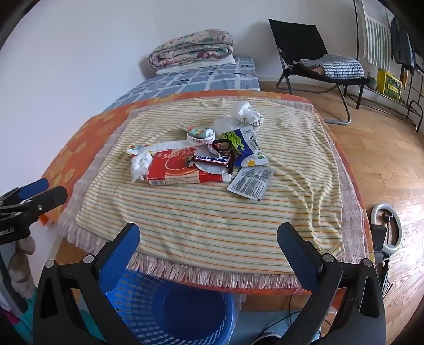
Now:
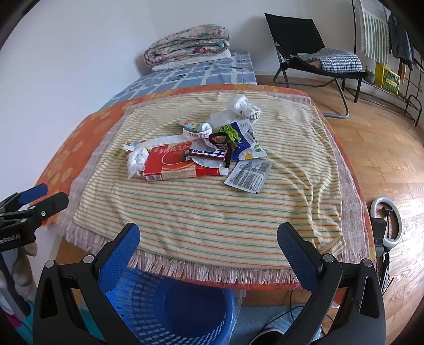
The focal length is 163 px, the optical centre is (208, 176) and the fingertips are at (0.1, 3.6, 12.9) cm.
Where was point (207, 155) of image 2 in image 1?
[211, 161]
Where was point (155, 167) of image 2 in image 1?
[158, 171]
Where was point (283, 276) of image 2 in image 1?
[283, 281]
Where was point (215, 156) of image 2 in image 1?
[218, 162]
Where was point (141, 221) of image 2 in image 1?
[144, 225]
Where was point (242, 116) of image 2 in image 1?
[245, 123]
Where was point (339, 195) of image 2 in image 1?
[340, 202]
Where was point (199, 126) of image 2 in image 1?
[202, 132]
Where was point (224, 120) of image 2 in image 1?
[228, 126]
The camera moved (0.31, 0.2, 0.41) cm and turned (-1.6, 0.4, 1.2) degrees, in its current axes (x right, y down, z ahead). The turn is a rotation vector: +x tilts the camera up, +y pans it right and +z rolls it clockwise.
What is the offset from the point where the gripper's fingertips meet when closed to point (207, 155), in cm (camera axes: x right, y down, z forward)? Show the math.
In image 1: (211, 161)
Lens distortion: small
Without the rotation = (211, 161) rotated by (1.6, -0.4, -1.2) degrees = (210, 156)
Disparity in x = 210 − 207 = 3 px, too small to triangulate
Estimated depth ≈ 26.2 cm
Right of the camera = (x − centre x) × depth ÷ focal length = (207 − 208) × 26.2 ÷ 163 = -0.2 cm
Down from the camera = (y − centre y) × depth ÷ focal length = (155 − 176) × 26.2 ÷ 163 = -3.4 cm
Offset = (right, down, depth) − fingertips = (-0.2, -3.4, 26.2) − (0.1, 3.6, 12.9) = (-0.3, -7.0, 13.3) cm
Would closing now pinch that exact spot? no
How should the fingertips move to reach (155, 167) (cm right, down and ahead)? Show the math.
In image 1: (158, 171)
Lens distortion: small
Without the rotation = (158, 171) rotated by (1.6, -0.4, -1.2) degrees = (157, 167)
Disparity in x = 157 − 155 = 2 px, too small to triangulate
Estimated depth ≈ 28.1 cm
Right of the camera ≈ -9.6 cm
Down from the camera ≈ -1.7 cm
Offset = (right, down, depth) − fingertips = (-9.6, -1.7, 28.1) − (0.1, 3.6, 12.9) = (-9.7, -5.3, 15.2) cm
Would closing now pinch that exact spot? no
